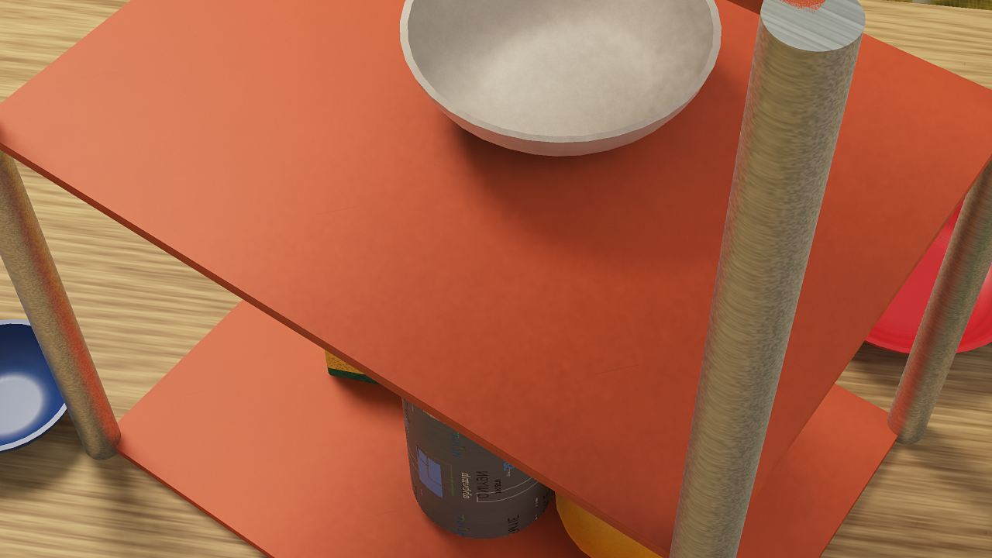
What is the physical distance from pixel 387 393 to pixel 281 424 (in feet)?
0.19

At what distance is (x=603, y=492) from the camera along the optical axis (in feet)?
1.63

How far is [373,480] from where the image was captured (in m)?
0.77

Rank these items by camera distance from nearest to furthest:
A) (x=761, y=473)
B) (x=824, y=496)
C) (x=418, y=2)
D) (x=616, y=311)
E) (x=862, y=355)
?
(x=761, y=473), (x=616, y=311), (x=418, y=2), (x=824, y=496), (x=862, y=355)

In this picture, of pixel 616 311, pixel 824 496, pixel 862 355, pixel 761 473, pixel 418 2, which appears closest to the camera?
pixel 761 473

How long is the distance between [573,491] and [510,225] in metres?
0.12

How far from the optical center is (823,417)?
789mm

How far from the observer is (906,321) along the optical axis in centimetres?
82.8

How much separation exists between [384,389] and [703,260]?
29.0cm

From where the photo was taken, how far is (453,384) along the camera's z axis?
523 millimetres

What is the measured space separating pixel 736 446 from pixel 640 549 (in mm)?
301

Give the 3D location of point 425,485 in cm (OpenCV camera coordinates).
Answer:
(-3.4, 9.9, 72.5)

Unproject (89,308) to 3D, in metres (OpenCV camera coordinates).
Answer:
(-0.227, 0.016, 0.845)

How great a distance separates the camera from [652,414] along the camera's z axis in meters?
0.52

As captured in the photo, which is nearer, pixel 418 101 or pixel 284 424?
pixel 418 101

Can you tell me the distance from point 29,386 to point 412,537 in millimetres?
227

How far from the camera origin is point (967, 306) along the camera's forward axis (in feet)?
2.27

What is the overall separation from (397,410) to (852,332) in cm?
31.9

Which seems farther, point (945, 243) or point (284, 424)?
point (945, 243)

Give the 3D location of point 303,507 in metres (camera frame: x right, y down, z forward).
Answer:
(-0.097, 0.114, 0.760)

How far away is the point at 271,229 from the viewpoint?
0.57 meters

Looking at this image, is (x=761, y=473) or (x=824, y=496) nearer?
(x=761, y=473)

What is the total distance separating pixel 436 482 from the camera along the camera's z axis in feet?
2.34
